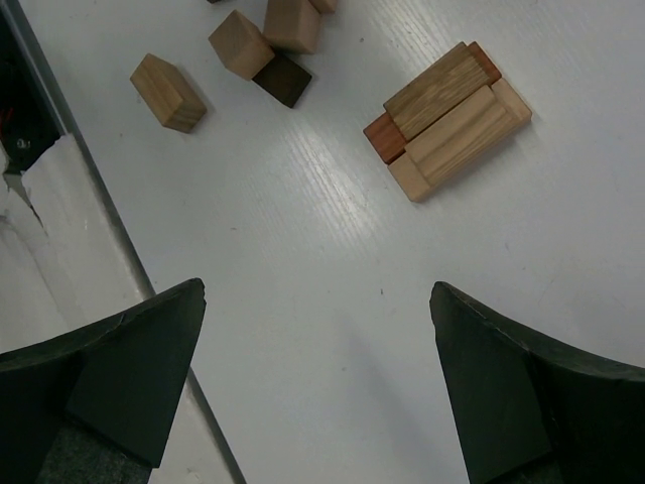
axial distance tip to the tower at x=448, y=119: 5.0 inches
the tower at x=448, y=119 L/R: Right
